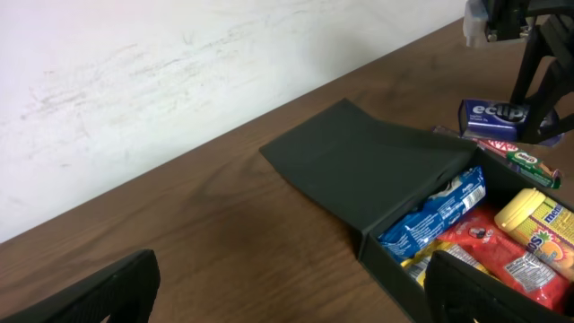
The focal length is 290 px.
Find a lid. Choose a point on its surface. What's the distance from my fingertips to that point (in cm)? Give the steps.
Where the fingertips would meet: pixel (286, 264), depth ≈ 9.5 cm
Lid: pixel (529, 198), depth ≈ 31.4 cm
Forward = object depth - fingertip depth = 31.4 - 9.5 = 21.9 cm
Right of the fingertips ≈ 26.3 cm
Down from the fingertips ≈ 0.7 cm
Straight-line distance = √(forward² + right² + down²) = √(21.9² + 26.3² + 0.7²) = 34.2 cm
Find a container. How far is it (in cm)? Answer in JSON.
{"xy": [536, 221], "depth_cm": 30.0}
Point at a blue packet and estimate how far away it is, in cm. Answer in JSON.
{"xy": [421, 225], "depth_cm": 34.6}
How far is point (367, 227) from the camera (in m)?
0.322
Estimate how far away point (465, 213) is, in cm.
36.1
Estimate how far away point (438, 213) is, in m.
0.352
